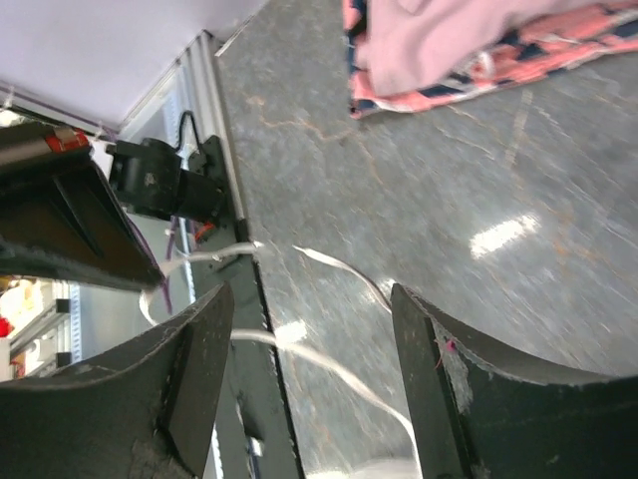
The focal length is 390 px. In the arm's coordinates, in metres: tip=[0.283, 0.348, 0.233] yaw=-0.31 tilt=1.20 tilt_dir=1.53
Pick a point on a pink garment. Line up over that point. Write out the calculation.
Pink garment: pixel (415, 42)
Spot straight below the gripper: (465, 317)
Offset right in the picture ~ -0.006 m
Offset up in the picture ~ 0.239 m
Picture right, in the arm's axes = (cos(yaw), sin(yaw)) = (cos(-0.31), sin(-0.31)) = (0.952, -0.305)
Picture up, in the arm's axes = (-sin(yaw), cos(yaw)) = (0.305, 0.952)
Move = offset right * picture right + offset up * picture up = -0.006 * (0.952, -0.305) + 0.239 * (0.305, 0.952) = (0.067, 0.229) m
Target = tip + move = (0.283, 0.348) + (0.067, 0.229) = (0.350, 0.577) m
Distance to move = sqrt(0.067**2 + 0.229**2) = 0.239 m
Lined up before the move (within 0.02 m)? 0.239 >= 0.02, so no
